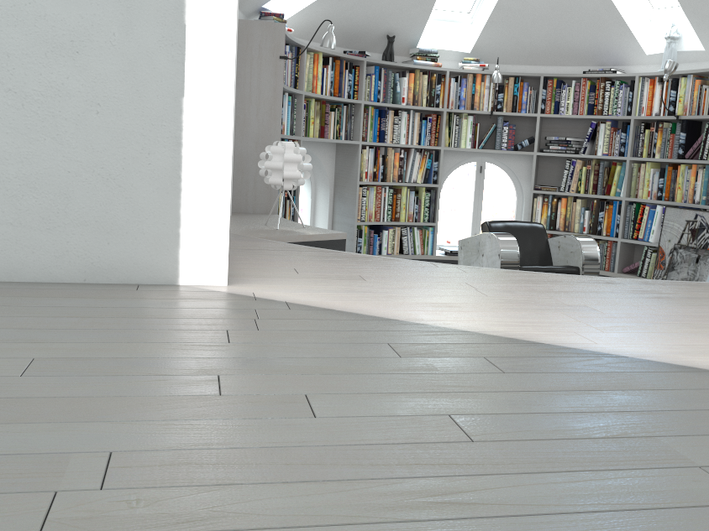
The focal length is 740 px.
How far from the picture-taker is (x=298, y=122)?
6293 millimetres

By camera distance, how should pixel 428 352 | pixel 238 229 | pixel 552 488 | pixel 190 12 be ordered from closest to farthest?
1. pixel 552 488
2. pixel 428 352
3. pixel 190 12
4. pixel 238 229

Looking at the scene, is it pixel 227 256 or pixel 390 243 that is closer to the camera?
pixel 227 256

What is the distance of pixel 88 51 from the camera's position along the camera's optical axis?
2.38m

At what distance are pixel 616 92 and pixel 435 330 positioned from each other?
5.70 meters

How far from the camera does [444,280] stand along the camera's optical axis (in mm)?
2960

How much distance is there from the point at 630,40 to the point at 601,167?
120 centimetres

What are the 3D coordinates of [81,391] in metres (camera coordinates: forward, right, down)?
(1.43, -0.52, 0.24)

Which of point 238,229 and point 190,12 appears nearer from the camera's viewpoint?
point 190,12

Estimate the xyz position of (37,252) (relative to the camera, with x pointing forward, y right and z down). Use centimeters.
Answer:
(244, -104, -4)

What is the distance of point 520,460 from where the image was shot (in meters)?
1.23

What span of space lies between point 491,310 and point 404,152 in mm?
5128

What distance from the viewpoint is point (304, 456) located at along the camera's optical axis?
119 cm

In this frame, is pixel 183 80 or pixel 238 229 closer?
pixel 183 80

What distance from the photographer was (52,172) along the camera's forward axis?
2.41m

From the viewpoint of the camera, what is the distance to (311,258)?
132 inches

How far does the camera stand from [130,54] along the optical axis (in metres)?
2.40

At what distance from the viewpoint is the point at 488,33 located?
287 inches

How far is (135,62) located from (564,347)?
1.60m

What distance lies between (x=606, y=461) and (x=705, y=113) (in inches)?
235

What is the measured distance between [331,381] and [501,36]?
6.45 metres

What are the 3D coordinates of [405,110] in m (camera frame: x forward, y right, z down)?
(7.61, 0.52, -1.59)

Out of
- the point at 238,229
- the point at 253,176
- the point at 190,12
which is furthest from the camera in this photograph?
the point at 253,176
